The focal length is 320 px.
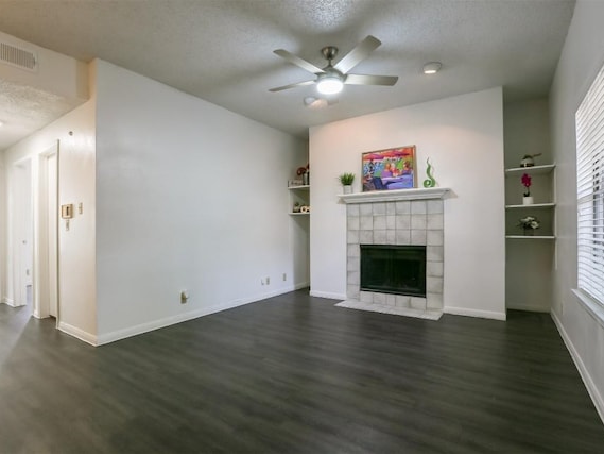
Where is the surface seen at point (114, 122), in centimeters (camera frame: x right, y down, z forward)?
(-193, -106, 321)

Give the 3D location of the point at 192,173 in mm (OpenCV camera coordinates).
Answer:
(-1397, -676, 4045)

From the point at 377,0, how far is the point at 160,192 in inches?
111

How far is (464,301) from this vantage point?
422 centimetres

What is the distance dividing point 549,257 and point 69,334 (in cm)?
589

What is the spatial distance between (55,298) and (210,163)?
100 inches

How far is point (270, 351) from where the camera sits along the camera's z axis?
293 centimetres

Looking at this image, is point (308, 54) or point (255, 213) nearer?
point (308, 54)

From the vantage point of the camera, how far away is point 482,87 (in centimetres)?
401

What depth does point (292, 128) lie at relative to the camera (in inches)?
215

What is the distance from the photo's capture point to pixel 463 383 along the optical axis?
7.71 ft

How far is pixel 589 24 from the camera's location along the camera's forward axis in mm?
2194

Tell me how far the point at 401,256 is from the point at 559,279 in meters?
1.73

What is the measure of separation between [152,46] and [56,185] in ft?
6.49

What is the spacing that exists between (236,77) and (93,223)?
2.15 m

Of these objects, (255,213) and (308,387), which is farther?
(255,213)

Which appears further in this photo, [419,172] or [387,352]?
[419,172]

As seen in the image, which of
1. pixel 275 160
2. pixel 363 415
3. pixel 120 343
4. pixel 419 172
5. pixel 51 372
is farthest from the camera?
pixel 275 160

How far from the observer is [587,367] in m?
2.32

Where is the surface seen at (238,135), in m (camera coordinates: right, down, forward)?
(-0.95, -1.36, 4.75)

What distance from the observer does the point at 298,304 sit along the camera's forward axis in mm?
4706

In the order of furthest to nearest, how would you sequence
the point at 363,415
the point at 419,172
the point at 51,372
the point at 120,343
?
the point at 419,172, the point at 120,343, the point at 51,372, the point at 363,415

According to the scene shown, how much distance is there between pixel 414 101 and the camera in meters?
4.41
